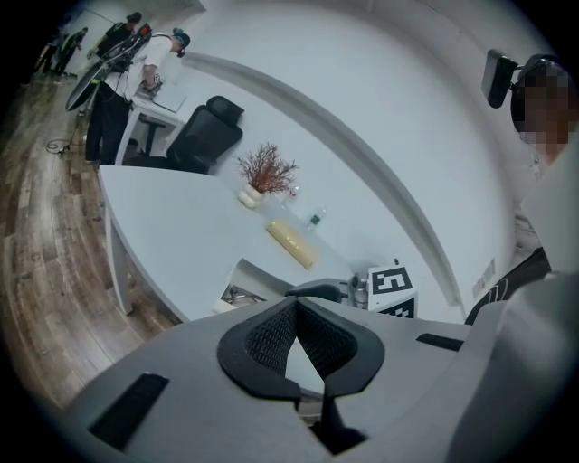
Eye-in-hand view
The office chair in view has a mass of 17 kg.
Prompt: hey which is further back, the spot at column 347, row 258 or the spot at column 266, row 318
Tell me briefly.
Response: The spot at column 347, row 258 sits farther back.

Prompt: What's the distance from my viewpoint to the spot at column 251, row 215? Tell me briefly.
Response: It's about 20.3 inches away.

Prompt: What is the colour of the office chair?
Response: Black

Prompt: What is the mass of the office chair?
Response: 17 kg

Prompt: Work out how far the point located at column 237, row 288 is from the camera's viewpoint. Tell me briefly.
Response: Approximately 8.2 inches.

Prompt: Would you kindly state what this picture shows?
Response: The picture shows a wide-angle view past a gripper of a table bearing assorted objects, with people elsewhere in the room.

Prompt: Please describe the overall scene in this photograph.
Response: A gripper with dark, textured fingers extends towards a pale table in a room with white walls and a wooden floor. Various items rest on the table, including a branching decorative plant, a yellowish object and an open container. Several people are visible towards the edges of the view, and a black office chair stands behind the table.

